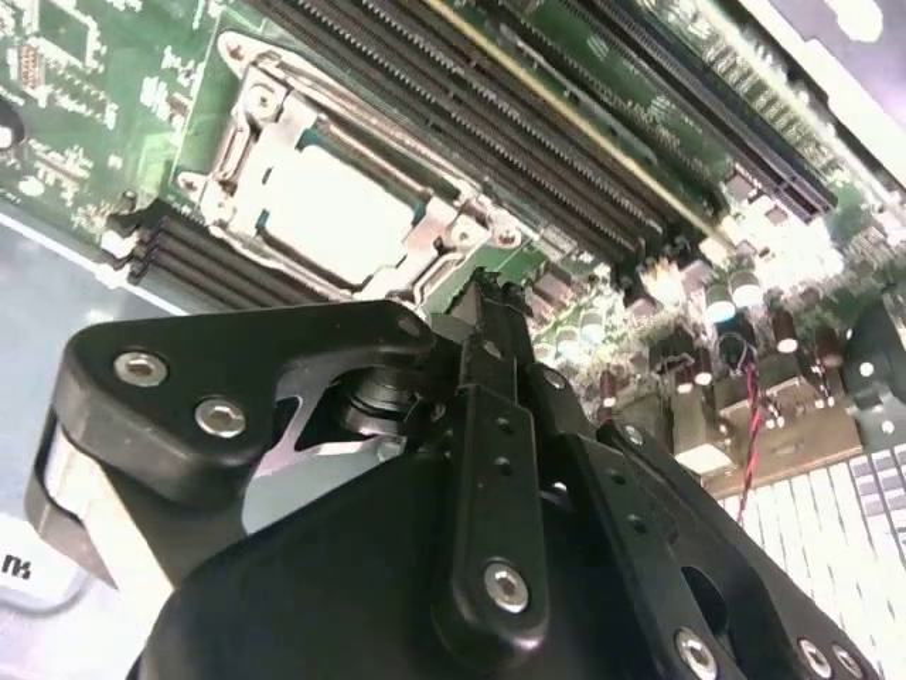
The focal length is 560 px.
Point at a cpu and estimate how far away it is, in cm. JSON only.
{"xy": [330, 216], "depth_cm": 17.9}
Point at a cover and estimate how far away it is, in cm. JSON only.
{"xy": [252, 123], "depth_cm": 16.3}
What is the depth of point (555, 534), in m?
0.08
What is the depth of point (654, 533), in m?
0.08
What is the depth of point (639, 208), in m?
0.16
